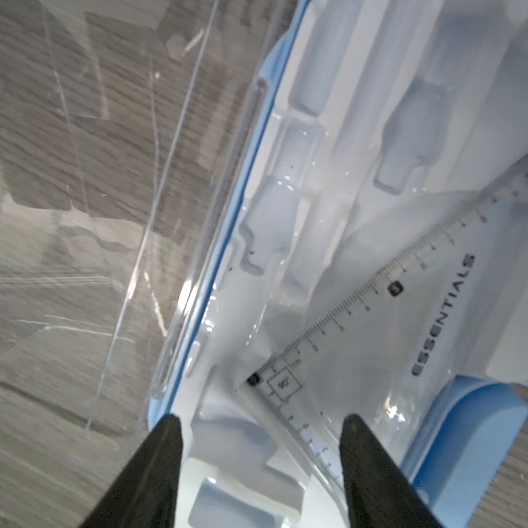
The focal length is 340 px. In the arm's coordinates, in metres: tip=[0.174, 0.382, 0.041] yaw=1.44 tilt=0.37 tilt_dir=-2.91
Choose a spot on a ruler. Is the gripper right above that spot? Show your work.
Ruler: pixel (272, 387)
Where the gripper would land: (280, 401)
Offset right in the picture: about -0.003 m
Offset up in the picture: about 0.005 m
Picture right, in the arm's axes = (cos(yaw), sin(yaw)) = (cos(1.44), sin(1.44)) = (0.130, 0.991)
Picture up, in the arm's axes = (-sin(yaw), cos(yaw)) = (-0.991, 0.130)
Move = offset right * picture right + offset up * picture up = -0.003 * (0.130, 0.991) + 0.005 * (-0.991, 0.130) = (-0.005, -0.002) m
Goal = tip + move = (0.174, 0.382) + (-0.005, -0.002) = (0.169, 0.380) m
Distance to move = sqrt((-0.005)^2 + (-0.002)^2) = 0.005 m
Lined up (within 0.02 m)? 0.005 < 0.02, so yes
